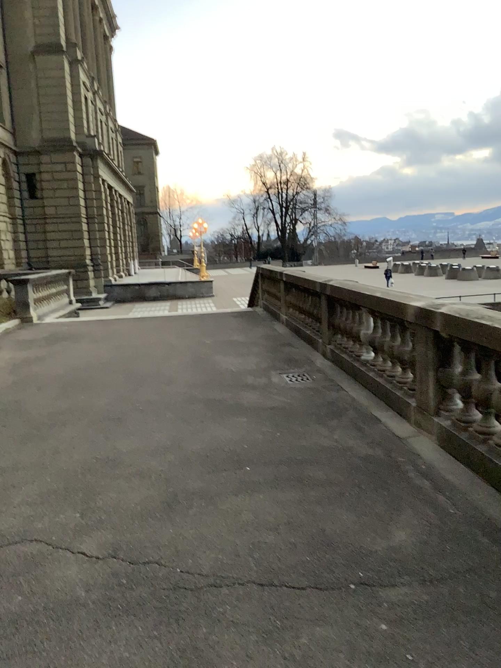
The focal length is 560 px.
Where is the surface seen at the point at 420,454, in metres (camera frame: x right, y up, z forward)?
(1.28, -0.96, 4.17)

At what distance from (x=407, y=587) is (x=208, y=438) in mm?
2211

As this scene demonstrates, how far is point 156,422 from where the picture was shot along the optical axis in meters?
4.87

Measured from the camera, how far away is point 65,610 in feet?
7.89

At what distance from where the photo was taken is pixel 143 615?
7.76ft

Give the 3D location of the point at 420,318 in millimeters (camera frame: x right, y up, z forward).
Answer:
(1332, 65, 4336)

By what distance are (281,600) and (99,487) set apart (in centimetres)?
161

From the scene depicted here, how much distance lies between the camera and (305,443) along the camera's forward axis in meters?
4.39

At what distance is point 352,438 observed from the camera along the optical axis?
4512mm

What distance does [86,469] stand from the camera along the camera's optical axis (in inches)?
154

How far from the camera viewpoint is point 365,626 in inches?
91.2

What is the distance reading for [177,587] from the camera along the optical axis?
2562 millimetres

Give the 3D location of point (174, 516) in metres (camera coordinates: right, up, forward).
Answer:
(-0.43, -1.10, 3.22)

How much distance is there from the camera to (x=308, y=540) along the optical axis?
2975 mm

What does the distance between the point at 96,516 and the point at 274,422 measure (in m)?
2.00

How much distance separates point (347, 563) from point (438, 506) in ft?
2.90

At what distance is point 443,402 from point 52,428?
10.7 feet
